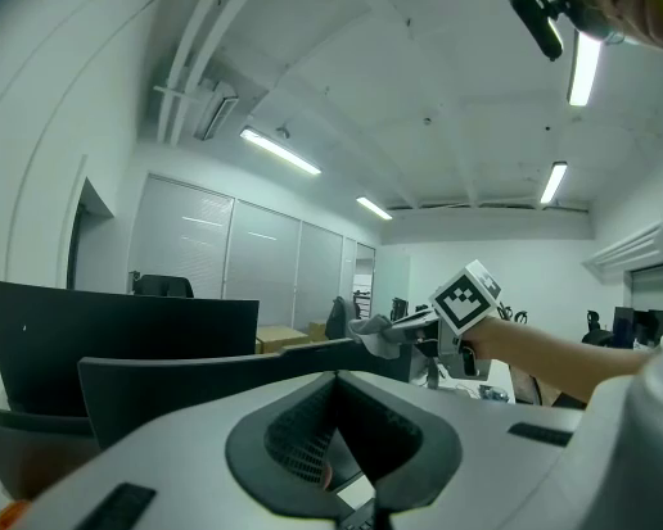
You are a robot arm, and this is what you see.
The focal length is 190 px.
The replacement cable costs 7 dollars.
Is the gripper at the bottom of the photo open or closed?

The gripper appears to be open.

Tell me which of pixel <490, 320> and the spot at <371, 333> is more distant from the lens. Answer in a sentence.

Of the two, pixel <490, 320> and the spot at <371, 333>, the farther is the spot at <371, 333>.

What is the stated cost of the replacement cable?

The replacement cable costs 7 dollars.

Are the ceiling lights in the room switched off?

No, the ceiling lights are switched on.

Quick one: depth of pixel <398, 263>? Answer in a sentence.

From the viewpoint of this photo, pixel <398, 263> is 4.94m away.

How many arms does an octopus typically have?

An octopus typically has eight arms.

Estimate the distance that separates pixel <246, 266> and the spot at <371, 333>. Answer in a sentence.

The spot at <371, 333> lies at a distance from pixel <246, 266> of about 2.71m.

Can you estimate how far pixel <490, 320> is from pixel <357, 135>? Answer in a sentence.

As the crow flies, pixel <357, 135> to pixel <490, 320> is 3.32m.

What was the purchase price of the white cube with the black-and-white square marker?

The photo cannot show that.

